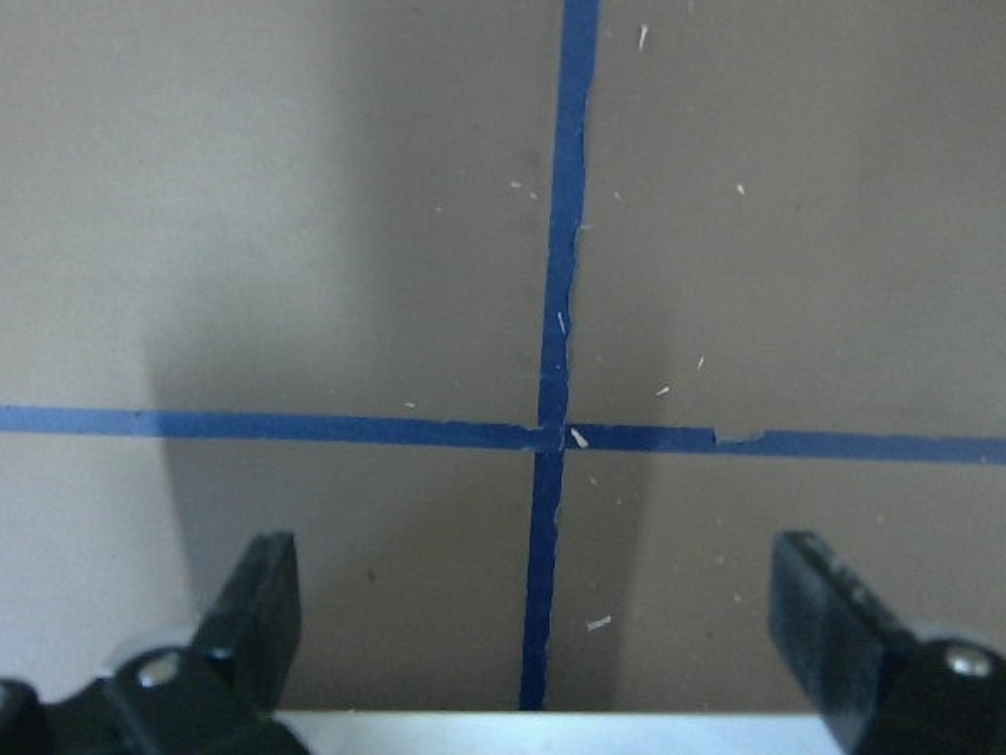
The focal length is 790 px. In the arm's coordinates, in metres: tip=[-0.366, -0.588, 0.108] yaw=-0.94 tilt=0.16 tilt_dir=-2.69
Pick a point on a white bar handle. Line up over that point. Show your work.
White bar handle: pixel (531, 732)
Spot straight below the gripper: (528, 349)
Gap right in the picture ~ 0.000 m
Gap up in the picture ~ -0.107 m
Picture right, in the arm's axes = (cos(yaw), sin(yaw)) = (cos(-0.94), sin(-0.94)) = (0.590, -0.808)
Picture up, in the arm's axes = (-sin(yaw), cos(yaw)) = (0.808, 0.590)
Move = gap right * picture right + gap up * picture up = 0.000 * (0.590, -0.808) + (-0.107) * (0.808, 0.590) = (-0.086, -0.063) m
Goal = tip + move = (-0.366, -0.588) + (-0.086, -0.063) = (-0.452, -0.651) m
Length of the move = sqrt((-0.086)**2 + (-0.063)**2) = 0.107 m
Lined up to begin with (within 0.02 m)? 0.107 >= 0.02, so no
